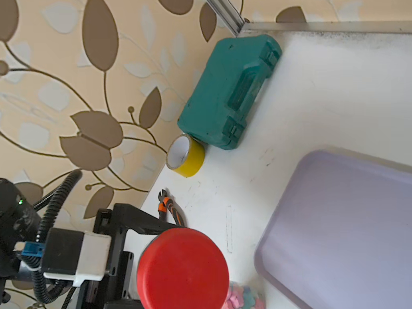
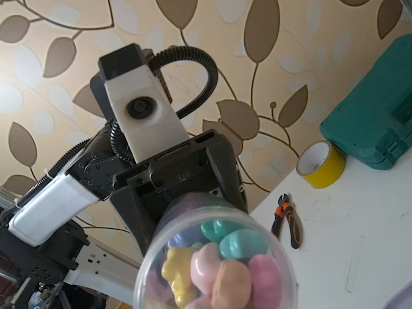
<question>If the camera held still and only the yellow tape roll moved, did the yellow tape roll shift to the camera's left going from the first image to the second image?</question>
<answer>No</answer>
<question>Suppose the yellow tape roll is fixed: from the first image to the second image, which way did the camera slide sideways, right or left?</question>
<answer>Left</answer>
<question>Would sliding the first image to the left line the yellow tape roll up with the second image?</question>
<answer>No</answer>
